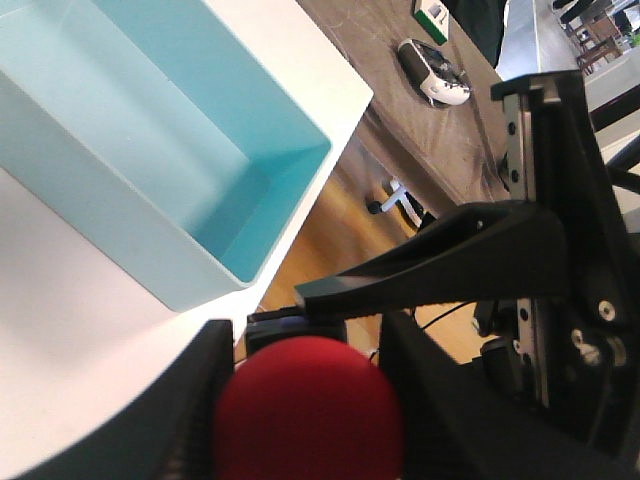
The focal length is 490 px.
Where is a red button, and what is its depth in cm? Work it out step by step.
Location: (308, 405)
Edge pixels: (216, 408), (398, 408)
Size in the image = 398 - 216 = 182 px
Real size: about 3.6 cm
Distance from the camera = focal length * real size / size in the image = 490 * 3.6 / 182 = 9.7 cm
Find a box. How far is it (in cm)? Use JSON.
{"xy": [151, 251], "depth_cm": 38.4}
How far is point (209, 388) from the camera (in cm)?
9.4
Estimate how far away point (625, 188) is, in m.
0.182
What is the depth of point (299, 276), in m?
1.915
